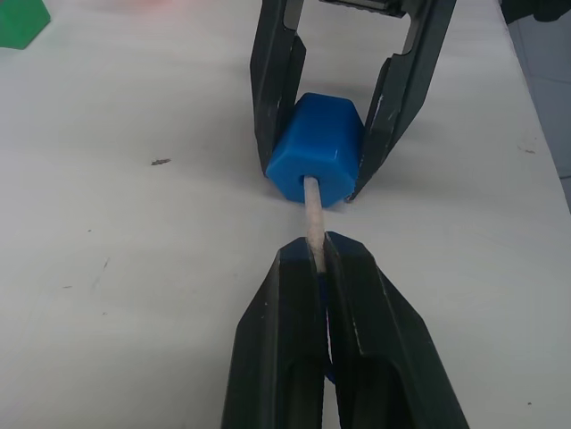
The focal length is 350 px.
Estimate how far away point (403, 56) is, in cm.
10.8
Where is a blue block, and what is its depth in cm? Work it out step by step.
Position in the image: (317, 150)
Edge pixels: (278, 142), (361, 157)
Apparent span = √((361 − 278)² + (157 − 142)²) = 84 px
True span ≈ 2.9 cm
Distance from the camera = focal length × true span / apparent span = 350 × 2.9 / 84 = 12.1 cm
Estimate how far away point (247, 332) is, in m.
0.066
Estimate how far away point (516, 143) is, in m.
0.154
